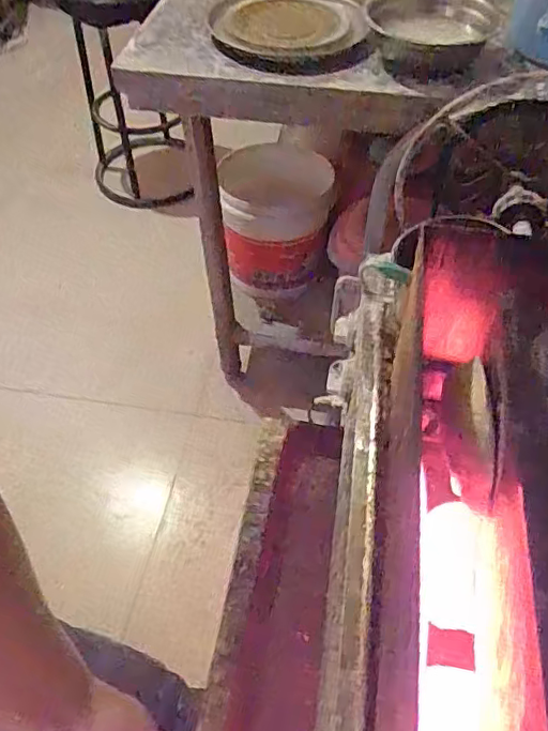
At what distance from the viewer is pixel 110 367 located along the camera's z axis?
1.460 metres

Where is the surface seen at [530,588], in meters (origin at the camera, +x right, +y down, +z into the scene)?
(0.161, 0.139, 0.370)

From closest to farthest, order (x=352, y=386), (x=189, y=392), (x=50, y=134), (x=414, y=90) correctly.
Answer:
(x=352, y=386) < (x=414, y=90) < (x=189, y=392) < (x=50, y=134)

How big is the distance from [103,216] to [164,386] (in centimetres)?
60.3

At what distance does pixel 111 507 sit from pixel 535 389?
41.52 inches

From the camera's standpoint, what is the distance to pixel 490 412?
0.456m

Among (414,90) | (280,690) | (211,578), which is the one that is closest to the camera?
(280,690)

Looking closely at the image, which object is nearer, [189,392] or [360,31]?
[360,31]

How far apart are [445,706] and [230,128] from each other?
1.195 meters

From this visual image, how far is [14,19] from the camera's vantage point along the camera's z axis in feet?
7.067

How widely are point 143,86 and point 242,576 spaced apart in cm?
70.3

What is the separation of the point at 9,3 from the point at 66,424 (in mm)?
1660

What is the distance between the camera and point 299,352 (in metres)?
1.319

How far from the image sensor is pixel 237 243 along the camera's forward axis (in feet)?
4.264

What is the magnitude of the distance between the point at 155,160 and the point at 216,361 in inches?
40.21

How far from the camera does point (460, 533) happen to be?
2.113 feet

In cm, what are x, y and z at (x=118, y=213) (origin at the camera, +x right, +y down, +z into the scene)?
(-45.4, -44.6, 175.8)

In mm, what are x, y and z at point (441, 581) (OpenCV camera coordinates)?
(179, 230, 636)

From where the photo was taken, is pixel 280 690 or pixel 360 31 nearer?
pixel 280 690

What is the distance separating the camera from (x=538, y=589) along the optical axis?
14.33 inches

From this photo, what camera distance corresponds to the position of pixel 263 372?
138.6cm

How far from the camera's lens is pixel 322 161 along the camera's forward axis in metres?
1.276

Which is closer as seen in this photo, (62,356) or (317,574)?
(317,574)
